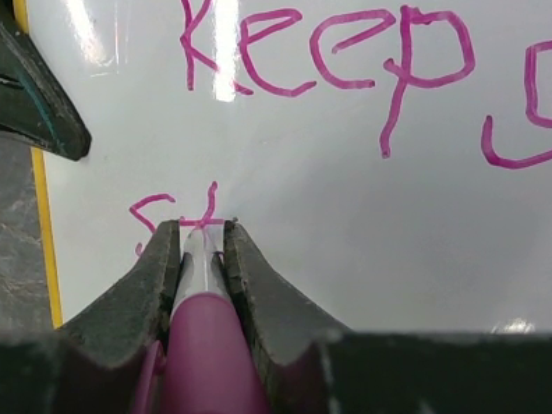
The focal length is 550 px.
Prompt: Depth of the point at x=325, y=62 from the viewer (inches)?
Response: Roughly 6.8 inches from the viewpoint.

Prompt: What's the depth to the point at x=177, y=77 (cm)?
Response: 19.1 centimetres or so.

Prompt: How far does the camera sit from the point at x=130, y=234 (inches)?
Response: 8.9 inches from the camera.

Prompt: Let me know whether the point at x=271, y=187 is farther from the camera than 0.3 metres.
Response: no

